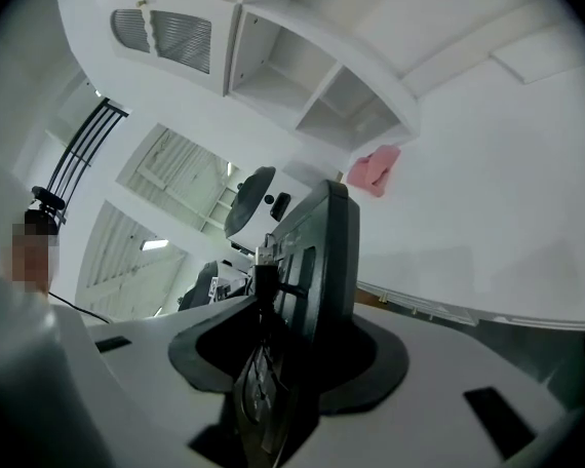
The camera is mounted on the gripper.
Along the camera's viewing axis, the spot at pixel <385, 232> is 0.29 m out.
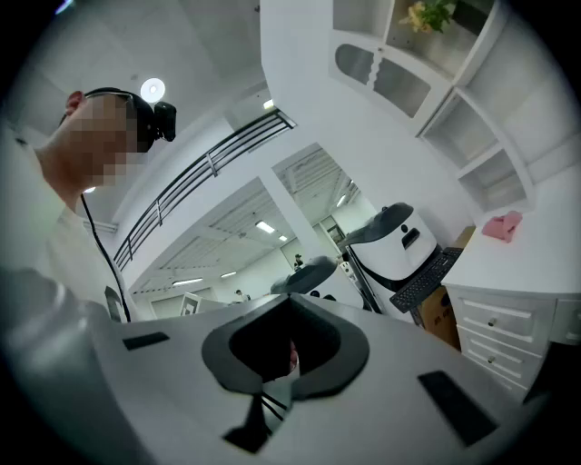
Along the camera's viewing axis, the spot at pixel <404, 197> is 0.97 m out.
